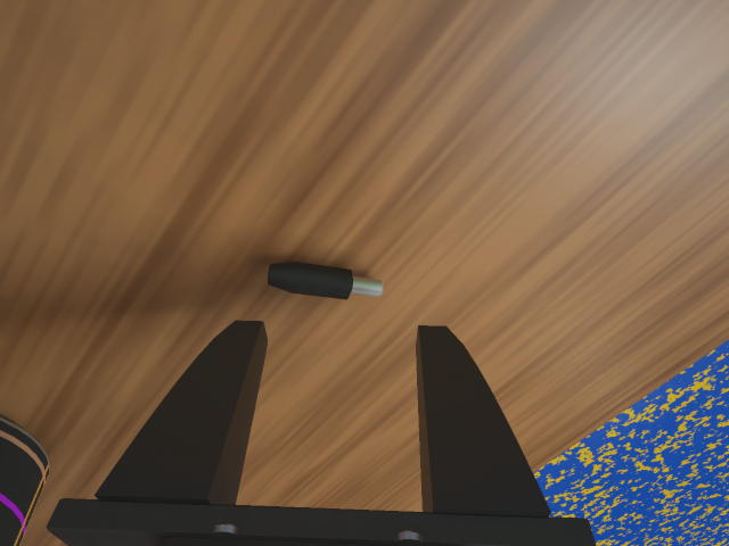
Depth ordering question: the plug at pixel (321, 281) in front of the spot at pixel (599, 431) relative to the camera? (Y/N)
Y
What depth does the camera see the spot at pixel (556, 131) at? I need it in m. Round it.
0.13 m
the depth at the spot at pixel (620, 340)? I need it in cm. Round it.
19 cm
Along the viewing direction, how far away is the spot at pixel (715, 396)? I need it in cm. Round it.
23 cm
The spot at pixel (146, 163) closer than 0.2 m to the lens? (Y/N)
Y
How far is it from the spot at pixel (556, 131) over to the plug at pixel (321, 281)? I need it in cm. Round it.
8 cm
